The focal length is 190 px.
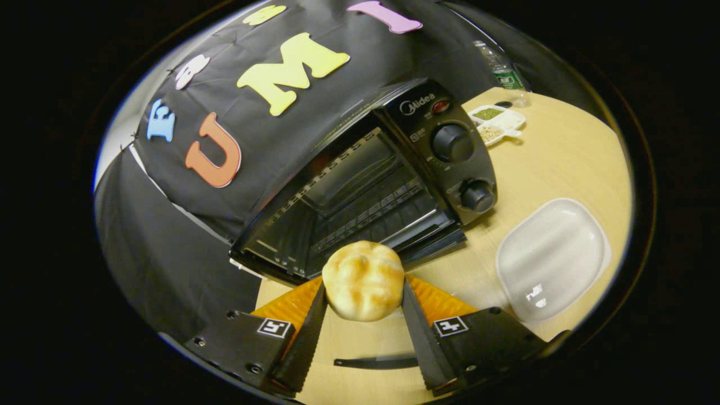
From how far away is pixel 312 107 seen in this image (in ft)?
1.547

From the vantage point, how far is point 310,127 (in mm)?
504

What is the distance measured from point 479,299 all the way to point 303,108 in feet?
2.154

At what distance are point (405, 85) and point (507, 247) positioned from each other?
226 millimetres

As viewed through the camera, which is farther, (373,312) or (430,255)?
(430,255)

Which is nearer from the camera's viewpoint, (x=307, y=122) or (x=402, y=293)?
(x=402, y=293)

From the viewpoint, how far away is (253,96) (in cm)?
42.7

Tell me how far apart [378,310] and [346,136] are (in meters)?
0.143

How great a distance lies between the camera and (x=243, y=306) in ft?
1.734

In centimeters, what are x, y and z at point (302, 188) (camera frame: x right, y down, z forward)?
(-5.1, -1.7, 15.3)

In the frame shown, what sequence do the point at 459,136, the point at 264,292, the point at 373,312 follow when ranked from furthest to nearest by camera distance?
the point at 264,292 > the point at 459,136 > the point at 373,312

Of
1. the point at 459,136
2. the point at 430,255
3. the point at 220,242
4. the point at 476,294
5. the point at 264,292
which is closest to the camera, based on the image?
the point at 459,136

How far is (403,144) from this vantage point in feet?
0.448

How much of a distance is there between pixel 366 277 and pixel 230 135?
0.707m

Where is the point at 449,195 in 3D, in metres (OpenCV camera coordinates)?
(0.094, -0.013, 0.174)

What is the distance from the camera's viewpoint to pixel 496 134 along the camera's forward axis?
249 mm

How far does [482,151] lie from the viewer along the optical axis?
13.7 centimetres

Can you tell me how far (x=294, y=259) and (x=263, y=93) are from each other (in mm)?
609

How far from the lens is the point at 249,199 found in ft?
2.004

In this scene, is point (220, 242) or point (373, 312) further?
point (220, 242)

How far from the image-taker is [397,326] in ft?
0.576

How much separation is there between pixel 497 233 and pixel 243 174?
74.7 centimetres

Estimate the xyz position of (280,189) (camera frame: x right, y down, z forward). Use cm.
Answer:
(-7.2, -1.6, 15.0)
